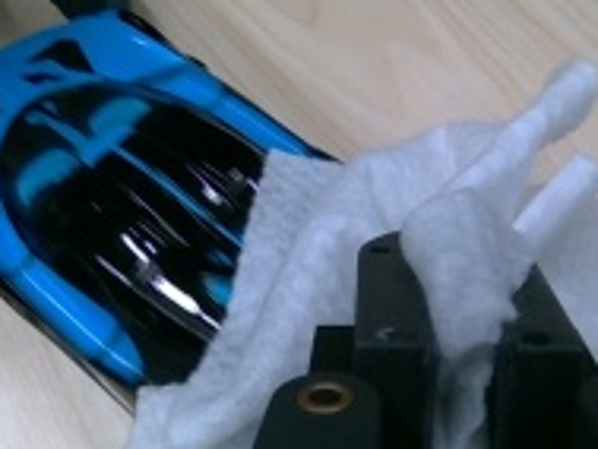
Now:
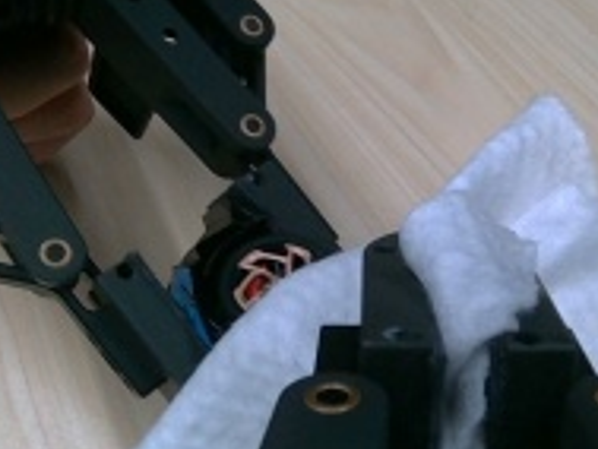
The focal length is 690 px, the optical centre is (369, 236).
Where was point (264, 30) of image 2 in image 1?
moved
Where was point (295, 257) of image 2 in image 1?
moved
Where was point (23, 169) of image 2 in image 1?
moved
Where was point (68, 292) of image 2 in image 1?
moved
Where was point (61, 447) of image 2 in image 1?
out of view
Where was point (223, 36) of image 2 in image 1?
moved
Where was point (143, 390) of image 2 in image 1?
moved
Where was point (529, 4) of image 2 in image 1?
out of view
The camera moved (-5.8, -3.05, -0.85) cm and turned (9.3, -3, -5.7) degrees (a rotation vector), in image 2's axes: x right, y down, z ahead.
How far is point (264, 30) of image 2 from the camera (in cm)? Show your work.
Match in image 1: it moved, so can't triangulate
Depth: about 14.3 cm
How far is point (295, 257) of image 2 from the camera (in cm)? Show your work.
Match in image 1: it moved, so can't triangulate
Depth: about 13.8 cm
